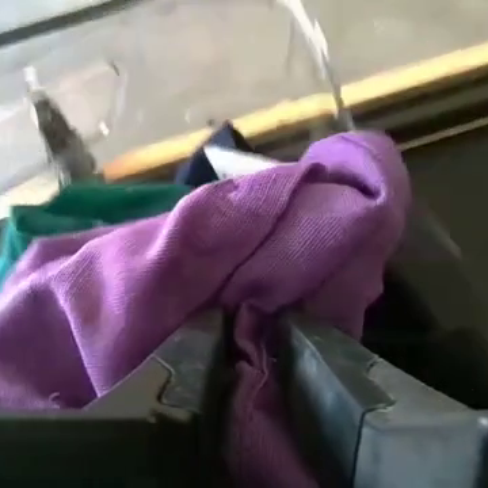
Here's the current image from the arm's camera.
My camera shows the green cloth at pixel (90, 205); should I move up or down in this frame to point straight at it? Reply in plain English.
Up in the wrist-cam view.

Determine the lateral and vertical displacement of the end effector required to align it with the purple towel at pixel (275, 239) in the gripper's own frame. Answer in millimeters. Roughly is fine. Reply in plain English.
4mm to the right and 24mm up, then it's aligned.

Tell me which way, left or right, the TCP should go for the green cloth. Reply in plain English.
From what I can see, left.

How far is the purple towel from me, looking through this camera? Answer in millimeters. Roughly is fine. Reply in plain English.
About 98mm.

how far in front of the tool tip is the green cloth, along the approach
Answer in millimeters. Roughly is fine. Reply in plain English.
Roughly 61mm.

